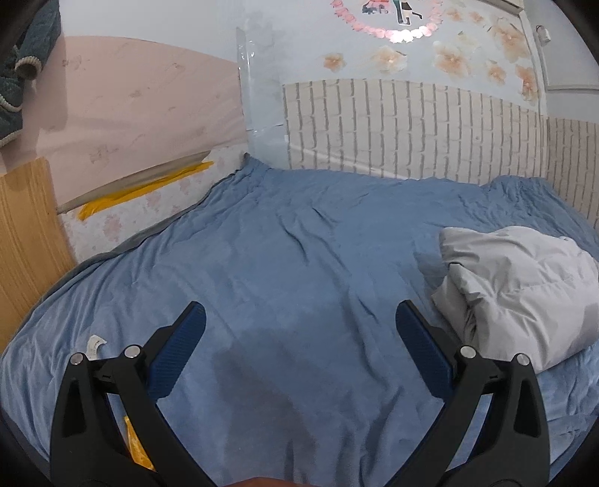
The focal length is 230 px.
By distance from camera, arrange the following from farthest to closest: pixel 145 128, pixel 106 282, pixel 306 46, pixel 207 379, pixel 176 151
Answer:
pixel 306 46 > pixel 176 151 > pixel 145 128 > pixel 106 282 > pixel 207 379

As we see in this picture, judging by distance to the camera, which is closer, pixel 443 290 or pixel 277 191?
pixel 443 290

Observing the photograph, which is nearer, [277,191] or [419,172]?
[277,191]

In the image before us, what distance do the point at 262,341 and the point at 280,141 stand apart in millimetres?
1291

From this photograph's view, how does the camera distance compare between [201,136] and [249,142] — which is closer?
[201,136]

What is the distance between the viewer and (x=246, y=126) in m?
1.284

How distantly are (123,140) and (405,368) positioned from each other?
0.926 metres

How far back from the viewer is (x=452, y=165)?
1.129 metres

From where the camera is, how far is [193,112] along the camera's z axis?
2.735 ft

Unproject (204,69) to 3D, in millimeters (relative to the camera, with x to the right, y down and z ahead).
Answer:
(-467, -841, 820)

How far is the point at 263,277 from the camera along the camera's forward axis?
0.478 metres

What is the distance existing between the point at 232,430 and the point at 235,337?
0.514ft

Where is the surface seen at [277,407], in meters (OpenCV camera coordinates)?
(-0.029, 0.197, 0.225)

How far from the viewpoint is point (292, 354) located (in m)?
0.304

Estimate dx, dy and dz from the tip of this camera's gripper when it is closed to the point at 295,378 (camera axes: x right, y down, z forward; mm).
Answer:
(-7, 143, 136)

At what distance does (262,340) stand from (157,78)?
954mm

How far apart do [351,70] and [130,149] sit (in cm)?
119.5

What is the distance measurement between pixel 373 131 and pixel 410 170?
0.320 m

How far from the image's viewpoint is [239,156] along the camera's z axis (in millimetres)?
1264

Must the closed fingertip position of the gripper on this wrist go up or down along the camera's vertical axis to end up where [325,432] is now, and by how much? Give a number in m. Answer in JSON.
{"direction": "down", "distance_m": 0.173}

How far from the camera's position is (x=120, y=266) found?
492mm

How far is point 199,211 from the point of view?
2.729ft

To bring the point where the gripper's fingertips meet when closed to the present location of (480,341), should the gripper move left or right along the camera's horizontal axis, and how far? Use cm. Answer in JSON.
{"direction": "right", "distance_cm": 22.9}

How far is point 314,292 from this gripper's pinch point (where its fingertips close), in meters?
0.306

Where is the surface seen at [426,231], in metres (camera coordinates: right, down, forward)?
(0.390, -0.036, 0.648)

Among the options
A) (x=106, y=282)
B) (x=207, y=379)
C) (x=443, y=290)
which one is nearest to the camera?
(x=207, y=379)

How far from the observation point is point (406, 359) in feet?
0.914
